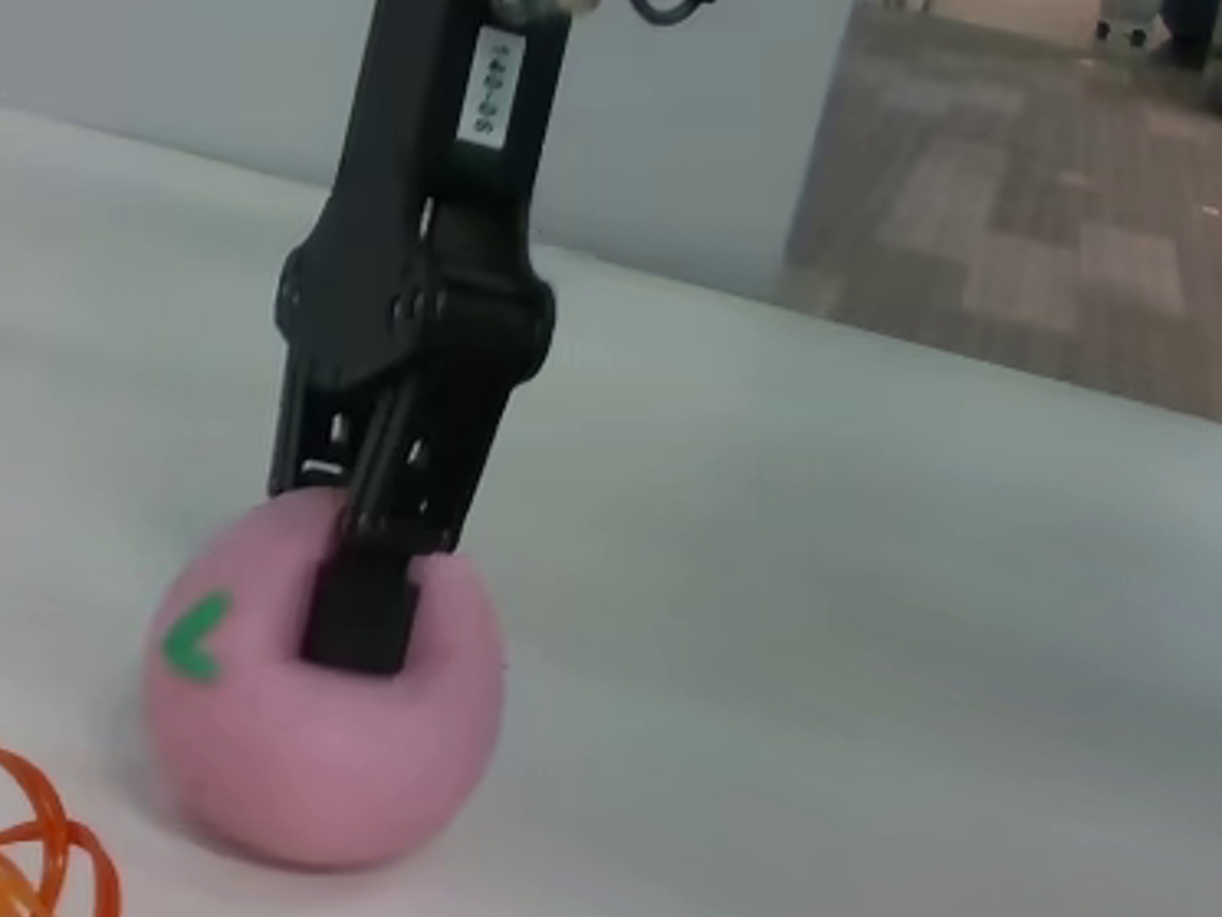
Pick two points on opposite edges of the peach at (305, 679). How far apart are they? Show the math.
True span: about 6.9 cm
Endpoints: (161, 603), (484, 773)
Span in the image = sqrt((484 - 161)^2 + (773 - 603)^2) = 365 px
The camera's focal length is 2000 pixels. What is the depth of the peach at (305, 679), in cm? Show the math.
Distance = focal length * true span / span in the image = 2000 * 6.9 / 365 = 37.8 cm
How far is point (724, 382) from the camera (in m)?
0.718
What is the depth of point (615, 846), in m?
0.412
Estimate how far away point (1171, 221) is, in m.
3.438
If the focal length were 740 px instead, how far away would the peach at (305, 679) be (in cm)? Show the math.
Distance = focal length * true span / span in the image = 740 * 6.9 / 365 = 14.0 cm
